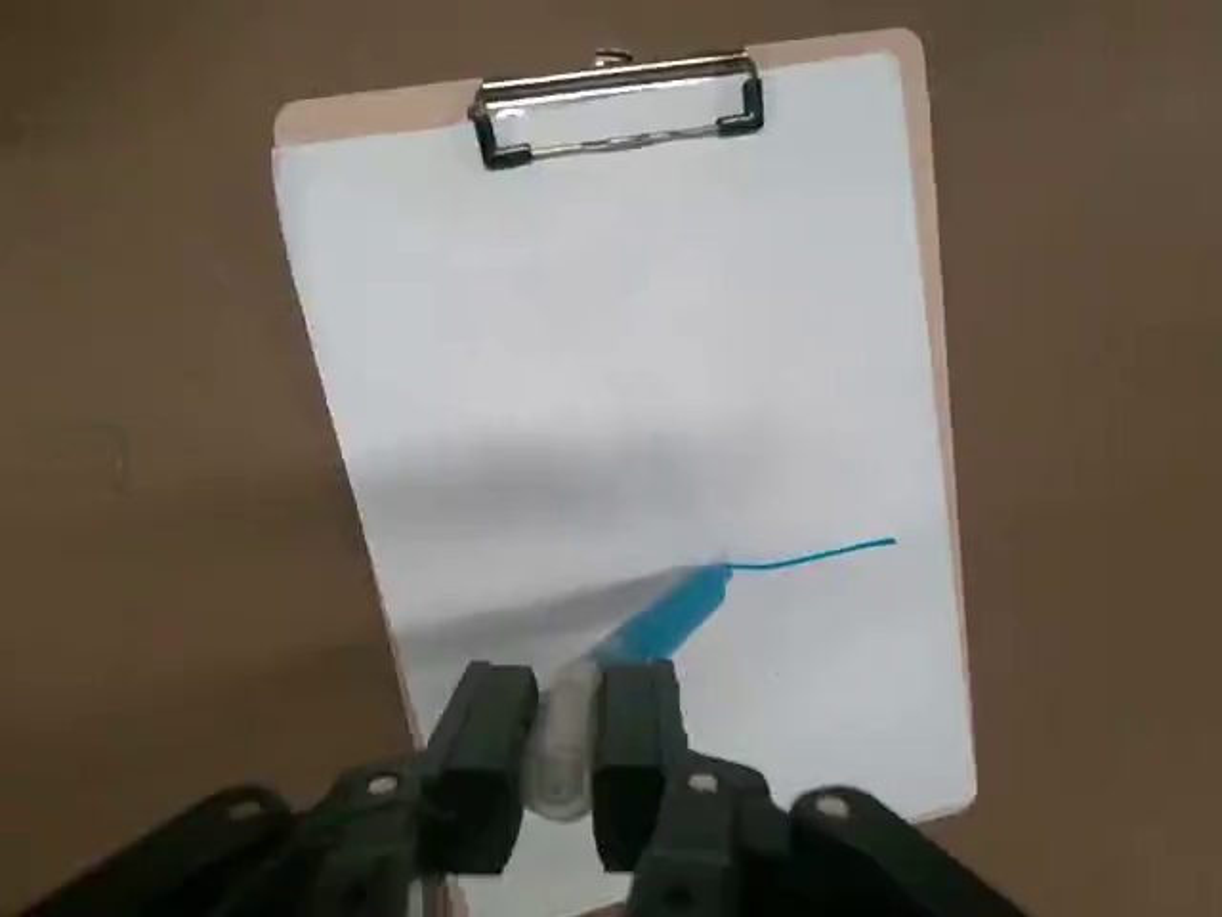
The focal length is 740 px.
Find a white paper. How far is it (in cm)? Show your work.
Position in the image: (631, 383)
Opposite edges: (351, 483), (948, 420)
Span in pixels = √((948 − 351)² + (483 − 420)²) = 600 px
Physical span ≈ 22.1 cm
Distance from the camera = focal length × physical span / span in pixels = 740 × 22.1 / 600 = 27.3 cm
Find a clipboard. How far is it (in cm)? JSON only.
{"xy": [930, 268], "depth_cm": 27.2}
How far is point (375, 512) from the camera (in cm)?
25.5
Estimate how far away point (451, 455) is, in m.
0.256
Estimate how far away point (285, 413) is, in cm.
24.7
